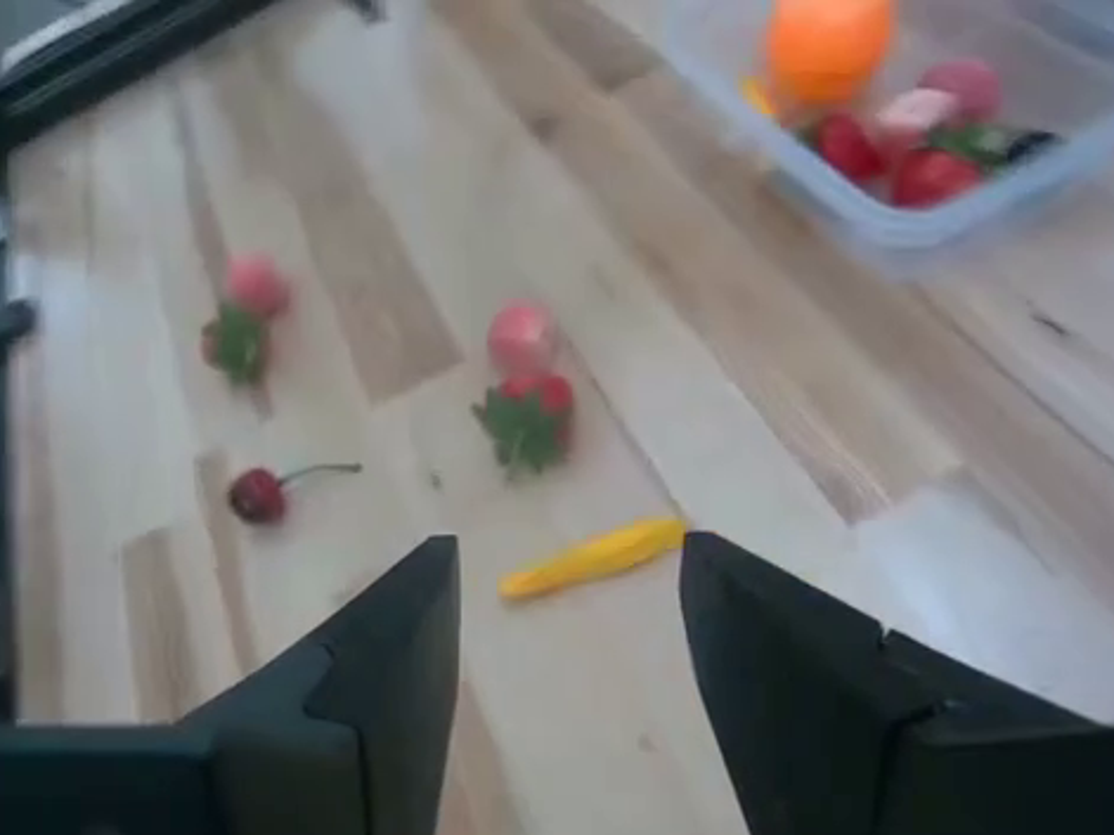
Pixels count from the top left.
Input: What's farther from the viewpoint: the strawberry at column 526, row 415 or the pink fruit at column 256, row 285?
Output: pink fruit
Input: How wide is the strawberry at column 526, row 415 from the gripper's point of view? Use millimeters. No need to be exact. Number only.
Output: 34
